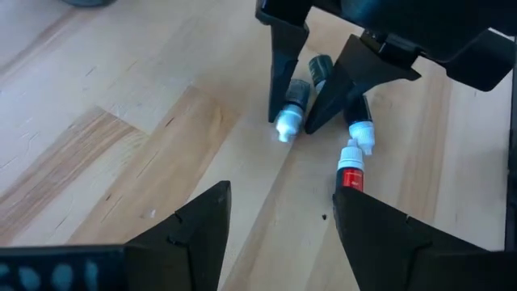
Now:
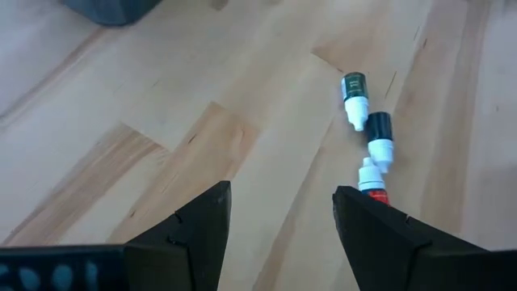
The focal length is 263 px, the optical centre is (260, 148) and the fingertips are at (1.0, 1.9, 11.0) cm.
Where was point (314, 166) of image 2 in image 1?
[294, 150]
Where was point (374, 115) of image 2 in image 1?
[353, 99]
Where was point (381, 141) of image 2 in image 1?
[363, 124]
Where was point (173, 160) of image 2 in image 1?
[149, 143]
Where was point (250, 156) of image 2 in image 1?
[228, 139]
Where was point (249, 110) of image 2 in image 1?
[228, 94]
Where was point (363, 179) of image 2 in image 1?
[344, 158]
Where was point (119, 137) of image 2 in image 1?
[93, 119]
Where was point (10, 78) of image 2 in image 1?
out of view
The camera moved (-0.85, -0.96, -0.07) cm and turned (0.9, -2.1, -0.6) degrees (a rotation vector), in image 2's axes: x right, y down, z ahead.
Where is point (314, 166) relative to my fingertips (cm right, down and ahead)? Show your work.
Same point in image 1: (294, 150)
Lens distortion: small, but the shift is too small to rely on once the turn is undone
Estimated depth ≈ 20.5 cm
Right of the camera = (x - centre x) * depth / focal length = (314 - 260) * 20.5 / 263 = 4.2 cm
Down from the camera = (y - centre y) * depth / focal length = (166 - 148) * 20.5 / 263 = 1.4 cm
From the fingertips = (right, down, depth) - fingertips = (4.2, 1.4, 20.5) - (1.0, 1.9, 11.0) = (3.2, -0.5, 9.5) cm
Would closing now pinch that exact spot? no
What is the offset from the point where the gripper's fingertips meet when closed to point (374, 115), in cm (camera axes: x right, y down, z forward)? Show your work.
Same point in image 1: (353, 99)
Lens distortion: small, but the shift is too small to rely on once the turn is undone
Estimated depth ≈ 21.2 cm
Right of the camera = (x - centre x) * depth / focal length = (374 - 260) * 21.2 / 263 = 9.2 cm
Down from the camera = (y - centre y) * depth / focal length = (115 - 148) * 21.2 / 263 = -2.7 cm
From the fingertips = (right, down, depth) - fingertips = (9.2, -2.7, 21.2) - (1.0, 1.9, 11.0) = (8.2, -4.6, 10.2) cm
Would closing now pinch that exact spot? no
